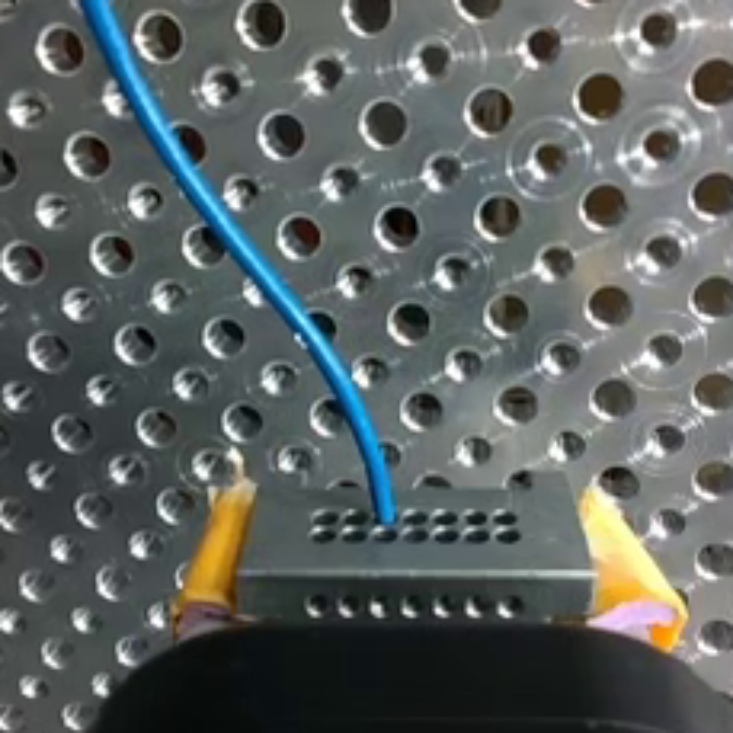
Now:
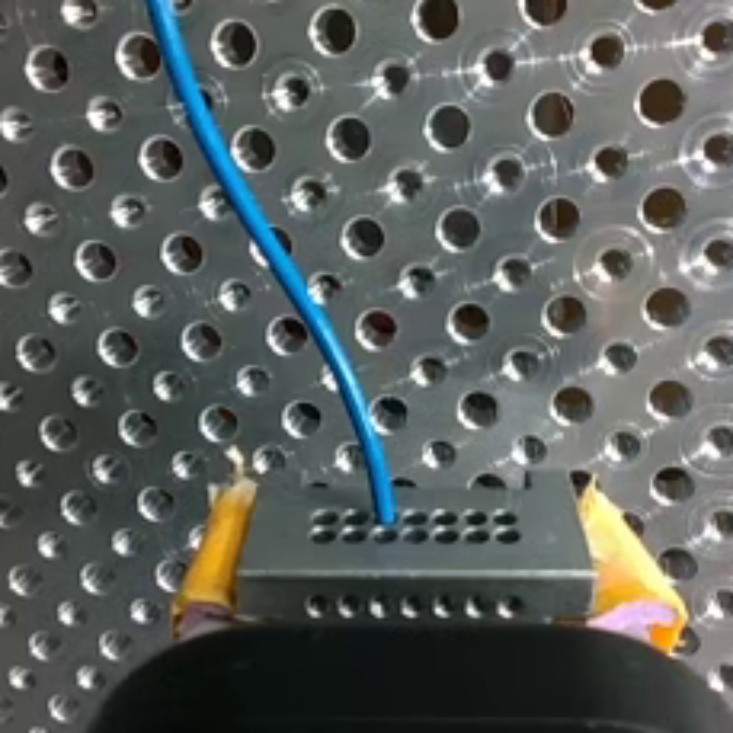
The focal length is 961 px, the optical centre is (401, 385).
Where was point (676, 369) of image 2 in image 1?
[620, 368]
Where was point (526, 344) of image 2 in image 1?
[468, 344]
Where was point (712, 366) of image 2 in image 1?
[655, 365]
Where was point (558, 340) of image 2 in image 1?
[501, 340]
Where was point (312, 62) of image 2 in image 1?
[240, 56]
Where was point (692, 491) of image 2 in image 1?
[638, 489]
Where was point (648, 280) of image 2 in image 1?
[590, 278]
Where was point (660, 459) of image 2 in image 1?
[605, 458]
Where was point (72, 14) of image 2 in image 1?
out of view
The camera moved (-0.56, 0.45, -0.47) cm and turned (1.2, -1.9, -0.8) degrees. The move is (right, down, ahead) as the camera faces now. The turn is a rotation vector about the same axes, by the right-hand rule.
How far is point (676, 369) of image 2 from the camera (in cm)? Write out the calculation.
Same point in image 1: (620, 368)
Lens distortion: small
Without the rotation = (620, 368) rotated by (-1.2, 1.9, 0.8) degrees = (654, 391)
Disparity in x = 654 - 676 = -22 px
Pixels from centre = 654 - 401 = 253 px
Depth = (focal length * move right - pixels from centre * move ahead) / disparity = (961 * (-0.56) - 253 * (-0.47)) / (-22) = (-538.16 - (-118.91)) / (-22) = -419.25 / (-22) = 19.1 cm
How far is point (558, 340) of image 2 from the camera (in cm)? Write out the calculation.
Same point in image 1: (501, 340)
Lens distortion: small
Without the rotation = (501, 340) rotated by (-1.2, 1.9, 0.8) degrees = (534, 362)
Disparity in x = 534 - 558 = -24 px
Pixels from centre = 534 - 401 = 133 px
Depth = (focal length * move right - pixels from centre * move ahead) / disparity = (961 * (-0.56) - 133 * (-0.47)) / (-24) = (-538.16 - (-62.51)) / (-24) = -475.65 / (-24) = 19.8 cm
